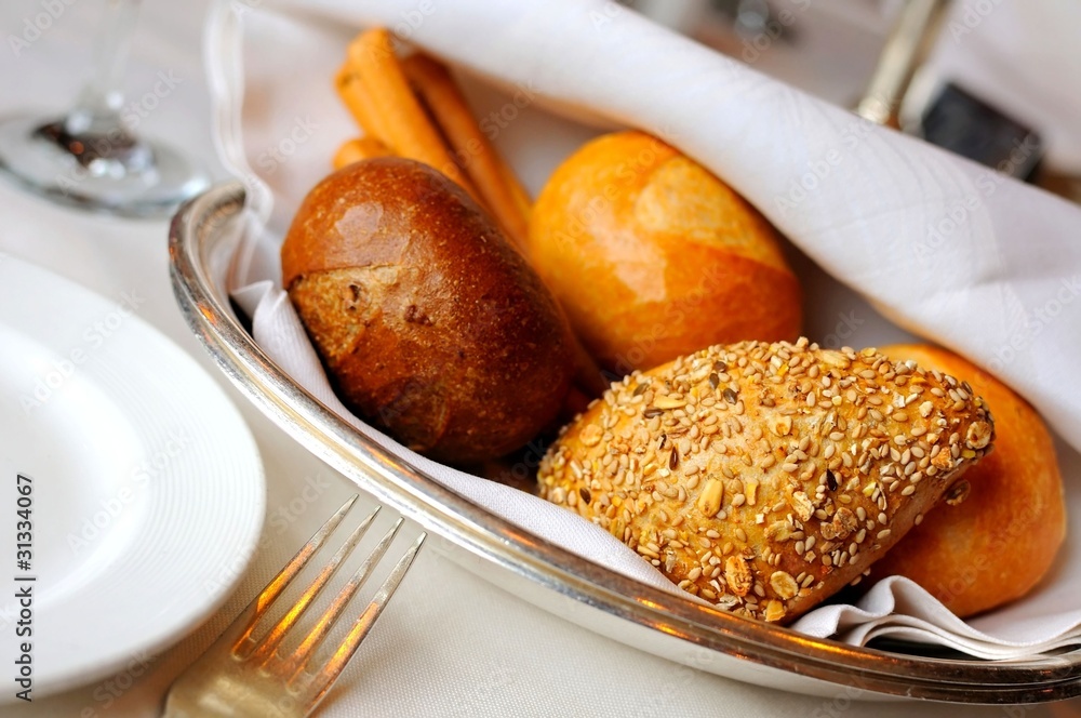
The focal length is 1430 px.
**How long is the seeded multigrain roll near <769, 466>, measured along its longest visible side (mm)? A rough figure will do. Don't use digits.**
Ninety-four millimetres.

**From the camera, how far is the long thin breadstick near <467, 142> (mm)? A rough figure will do. Don't use digits.**
Four hundred two millimetres.

**What would you say the width of the seeded multigrain roll near <769, 466> is (mm)? A rough figure will do. Don't use digits.**
Fifty-nine millimetres.

